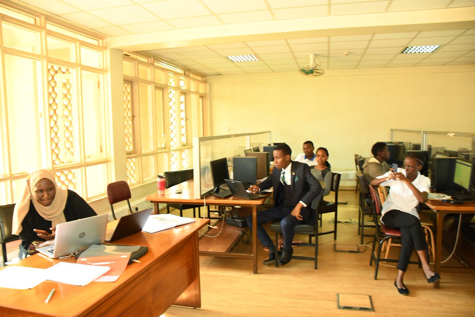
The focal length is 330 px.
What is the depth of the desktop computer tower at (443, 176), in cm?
372.7
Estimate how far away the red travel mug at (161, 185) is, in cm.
367.8
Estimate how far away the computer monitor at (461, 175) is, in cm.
346.5
